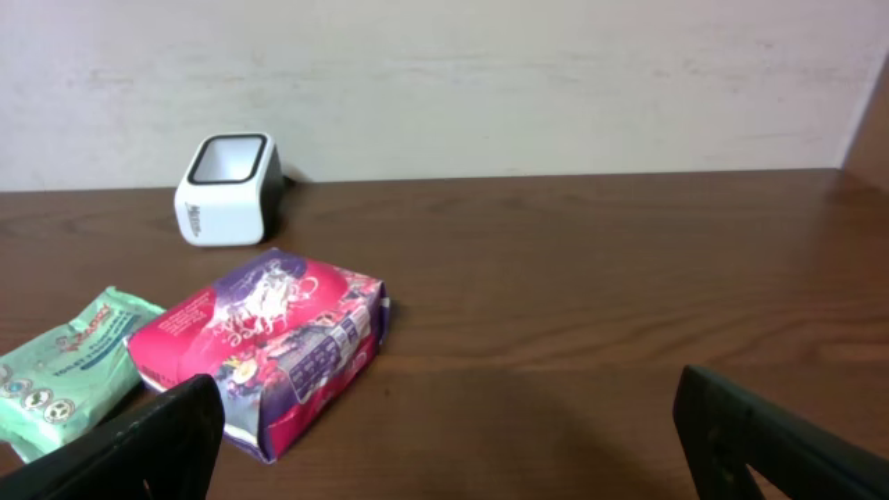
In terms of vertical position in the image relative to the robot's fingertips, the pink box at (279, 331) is further up.
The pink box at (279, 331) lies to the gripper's left.
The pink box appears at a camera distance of 280 millimetres.
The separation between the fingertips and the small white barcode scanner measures 416 millimetres.
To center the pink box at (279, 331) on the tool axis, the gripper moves 101 millimetres left and 92 millimetres down.
